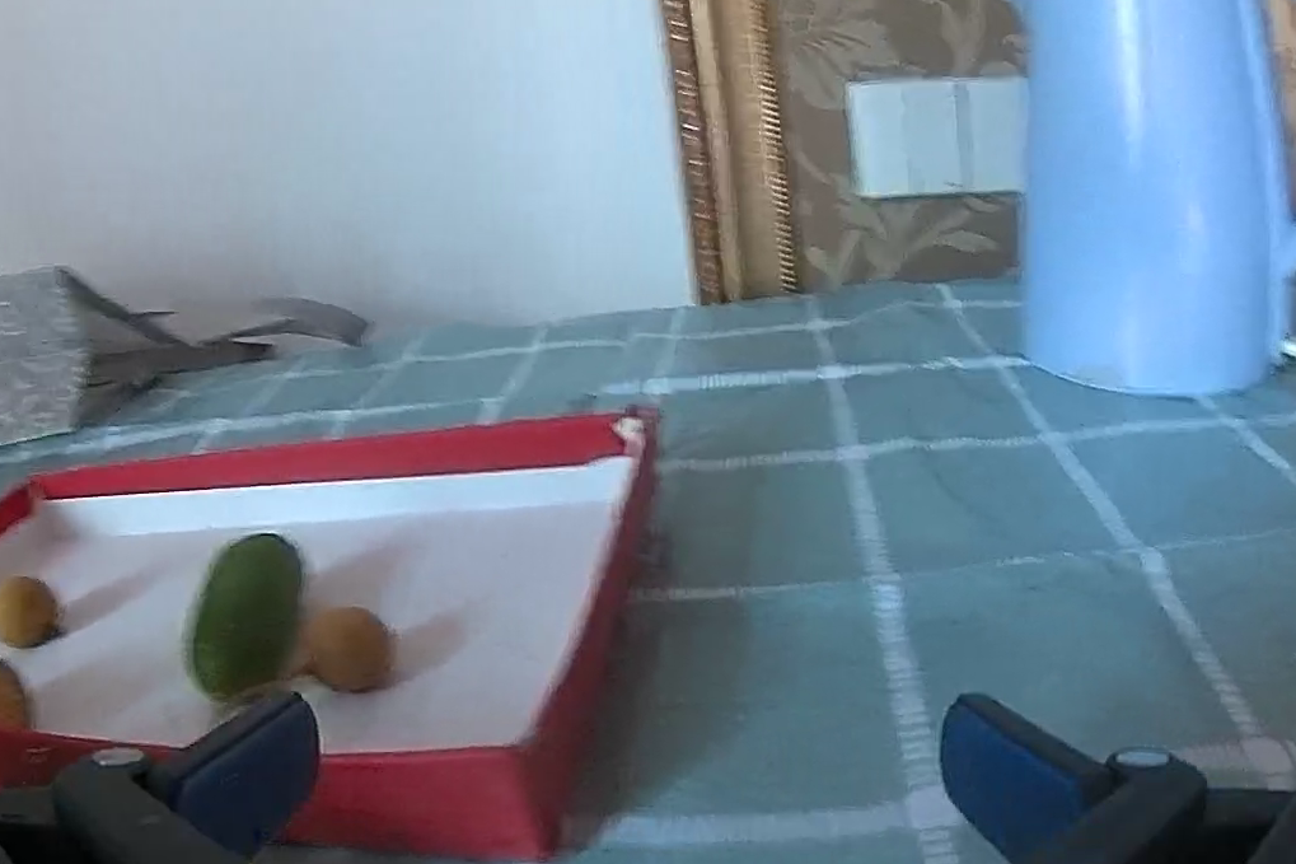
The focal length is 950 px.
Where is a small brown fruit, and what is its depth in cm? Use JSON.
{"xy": [350, 648], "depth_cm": 26.4}
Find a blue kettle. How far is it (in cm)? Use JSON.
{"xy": [1163, 251], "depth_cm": 38.8}
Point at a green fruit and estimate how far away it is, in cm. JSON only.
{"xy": [244, 619], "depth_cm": 27.8}
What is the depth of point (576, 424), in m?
0.361
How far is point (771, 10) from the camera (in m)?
0.644
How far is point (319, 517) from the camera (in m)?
0.386
